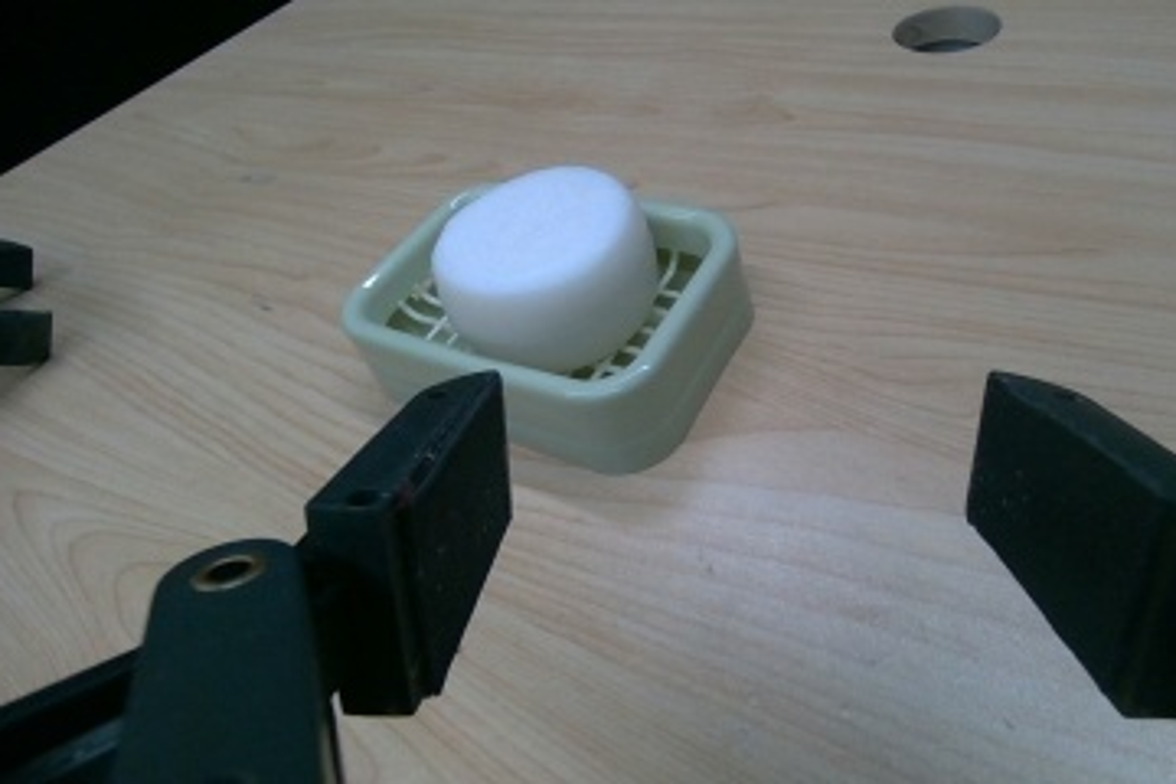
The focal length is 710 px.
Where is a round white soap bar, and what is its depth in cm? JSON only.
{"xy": [547, 272], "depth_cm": 19.4}
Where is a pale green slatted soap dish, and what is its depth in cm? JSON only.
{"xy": [602, 416], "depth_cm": 19.1}
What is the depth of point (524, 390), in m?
0.196
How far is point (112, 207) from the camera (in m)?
0.404
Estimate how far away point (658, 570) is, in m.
0.186
